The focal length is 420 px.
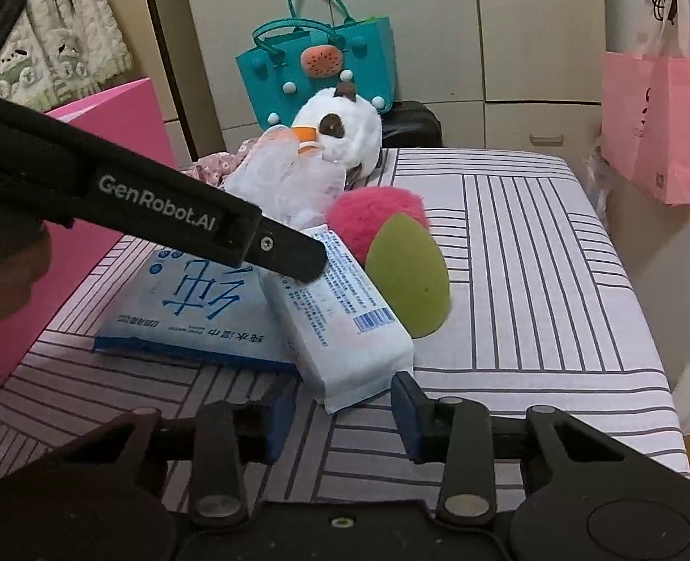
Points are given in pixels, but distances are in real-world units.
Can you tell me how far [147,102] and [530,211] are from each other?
0.339 m

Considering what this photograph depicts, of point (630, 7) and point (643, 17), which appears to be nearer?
point (643, 17)

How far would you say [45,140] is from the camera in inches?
2.70

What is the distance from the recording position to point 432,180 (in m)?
0.319

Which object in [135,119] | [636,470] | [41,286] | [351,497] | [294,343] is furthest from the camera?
[135,119]

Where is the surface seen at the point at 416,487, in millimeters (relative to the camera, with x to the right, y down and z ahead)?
(25, 72, 134)

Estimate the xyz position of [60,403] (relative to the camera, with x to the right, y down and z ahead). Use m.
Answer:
(-0.152, 0.065, 0.181)

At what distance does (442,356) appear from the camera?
0.182 m

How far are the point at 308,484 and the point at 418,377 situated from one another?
6.5 cm

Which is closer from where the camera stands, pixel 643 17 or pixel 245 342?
pixel 245 342

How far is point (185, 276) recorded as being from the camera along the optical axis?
0.725ft

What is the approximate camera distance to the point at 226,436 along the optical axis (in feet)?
0.258

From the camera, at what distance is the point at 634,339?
0.555 ft

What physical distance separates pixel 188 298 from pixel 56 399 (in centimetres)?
9.6

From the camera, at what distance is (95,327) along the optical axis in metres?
0.230

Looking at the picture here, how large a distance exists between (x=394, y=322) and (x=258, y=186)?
0.390 feet

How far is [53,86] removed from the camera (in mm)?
791
